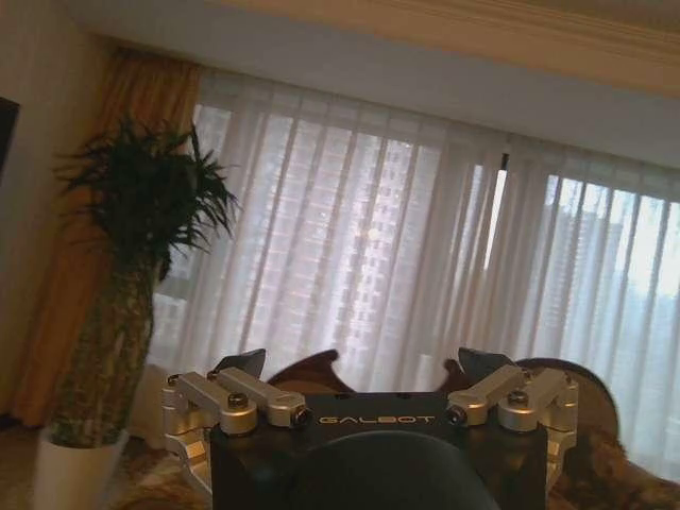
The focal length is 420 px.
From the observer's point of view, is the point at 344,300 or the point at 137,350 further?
the point at 344,300

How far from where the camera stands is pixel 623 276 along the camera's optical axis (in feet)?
8.506

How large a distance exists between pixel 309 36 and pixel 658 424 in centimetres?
293.7

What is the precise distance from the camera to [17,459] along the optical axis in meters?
2.077

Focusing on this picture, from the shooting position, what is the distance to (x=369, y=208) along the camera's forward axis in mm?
2605

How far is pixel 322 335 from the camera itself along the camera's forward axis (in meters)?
2.540

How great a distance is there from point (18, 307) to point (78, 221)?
1.867ft

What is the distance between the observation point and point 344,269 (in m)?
2.573

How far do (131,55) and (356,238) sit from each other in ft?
5.786

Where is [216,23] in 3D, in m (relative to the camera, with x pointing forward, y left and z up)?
(1.956, 0.587, 1.110)

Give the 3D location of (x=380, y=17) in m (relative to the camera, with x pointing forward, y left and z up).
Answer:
(1.740, -0.167, 1.013)

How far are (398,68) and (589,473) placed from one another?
1900 mm

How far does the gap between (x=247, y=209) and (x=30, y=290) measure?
1285 millimetres

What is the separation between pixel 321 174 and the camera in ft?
8.605

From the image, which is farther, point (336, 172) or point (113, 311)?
point (336, 172)

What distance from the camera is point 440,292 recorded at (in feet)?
8.423

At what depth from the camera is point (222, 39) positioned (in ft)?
6.927

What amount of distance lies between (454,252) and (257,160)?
135.6 cm

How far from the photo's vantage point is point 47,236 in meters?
2.356

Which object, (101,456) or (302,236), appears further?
(302,236)

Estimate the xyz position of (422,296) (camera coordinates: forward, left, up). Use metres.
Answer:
(2.563, -0.497, -0.228)
